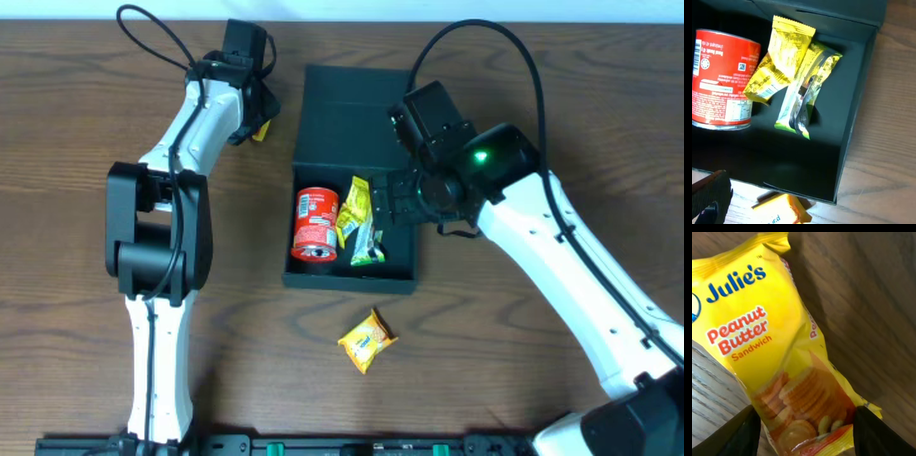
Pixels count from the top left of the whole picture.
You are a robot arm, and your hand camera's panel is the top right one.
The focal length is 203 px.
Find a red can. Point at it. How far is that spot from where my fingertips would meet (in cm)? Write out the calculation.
Where the fingertips would meet: at (824, 185), depth ≈ 9.5 cm
Red can: at (721, 78), depth ≈ 20.5 cm
Forward = object depth - fingertip depth = 20.5 - 9.5 = 11.0 cm
Right of the fingertips ≈ -10.6 cm
Down from the fingertips ≈ -6.8 cm
Total distance = √(forward² + right² + down²) = √(11.0² + (-10.6)² + (-6.8)²) = 16.7 cm
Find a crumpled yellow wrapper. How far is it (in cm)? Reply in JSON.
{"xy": [780, 59], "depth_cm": 22.4}
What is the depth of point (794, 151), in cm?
28.2
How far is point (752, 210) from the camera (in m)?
0.284
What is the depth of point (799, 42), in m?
0.225
